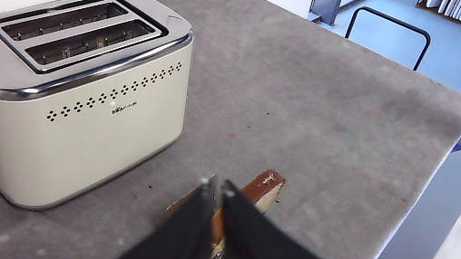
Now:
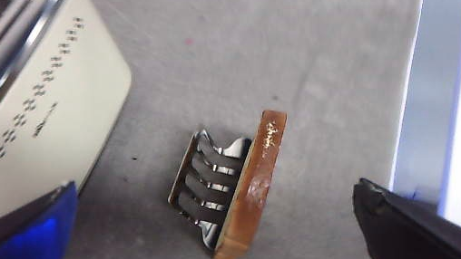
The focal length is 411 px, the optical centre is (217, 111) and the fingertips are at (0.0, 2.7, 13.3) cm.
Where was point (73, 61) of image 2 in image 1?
[161, 86]
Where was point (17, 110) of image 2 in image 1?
[116, 87]
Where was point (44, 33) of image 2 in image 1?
[157, 54]
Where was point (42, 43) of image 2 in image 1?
[153, 60]
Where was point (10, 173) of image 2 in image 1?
[84, 122]
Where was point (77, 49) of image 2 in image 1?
[167, 80]
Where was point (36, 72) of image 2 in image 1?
[140, 74]
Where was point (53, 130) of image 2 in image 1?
[123, 119]
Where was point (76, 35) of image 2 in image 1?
[172, 72]
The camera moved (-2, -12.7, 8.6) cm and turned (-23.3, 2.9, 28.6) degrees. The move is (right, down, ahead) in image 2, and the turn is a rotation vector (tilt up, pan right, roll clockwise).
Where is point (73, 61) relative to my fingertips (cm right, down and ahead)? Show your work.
Match in image 1: (161, 86)
Lens distortion: small
Corrected for the turn = (161, 86) rotated by (23.3, -2.9, -28.6) degrees = (84, -49)
Parallax in y = -49 - 61 = -110 px
Pixels from centre = -49 - 111 = -160 px
Depth = (focal length × move down - pixels from centre × move ahead) / parallax = (411 × (-12.7) - (-160) × 8.6) / (-110) = (-5219.7 - (-1376)) / (-110) = -3843.7 / (-110) = 34.9 cm
Right of the camera = (x - centre x) × depth / focal length = (73 - 217) × 34.9 / 411 = -12.2 cm
Down from the camera = (y - centre y) × depth / focal length = (61 - 111) × 34.9 / 411 = -4.2 cm
From the fingertips = (right, down, depth) - fingertips = (-12.2, -4.2, 34.9) - (0.0, 2.7, 13.3) = (-12.2, -6.9, 21.6) cm
Between the fingers? no
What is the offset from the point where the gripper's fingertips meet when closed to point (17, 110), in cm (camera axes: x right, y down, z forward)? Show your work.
Match in image 1: (116, 87)
Lens distortion: small
Corrected for the turn = (116, 87) rotated by (23.3, -2.9, -28.6) degrees = (42, -23)
Parallax in y = -23 - 110 = -133 px
Pixels from centre = -23 - 111 = -134 px
Depth = (focal length × move down - pixels from centre × move ahead) / parallax = (411 × (-12.7) - (-134) × 8.6) / (-133) = (-5219.7 - (-1152.4)) / (-133) = -4067.3 / (-133) = 30.6 cm
Right of the camera = (x - centre x) × depth / focal length = (17 - 217) × 30.6 / 411 = -14.9 cm
Down from the camera = (y - centre y) × depth / focal length = (110 - 111) × 30.6 / 411 = -0.1 cm
From the fingertips = (right, down, depth) - fingertips = (-14.9, -0.1, 30.6) - (0.0, 2.7, 13.3) = (-14.9, -2.8, 17.3) cm
Between the fingers? no
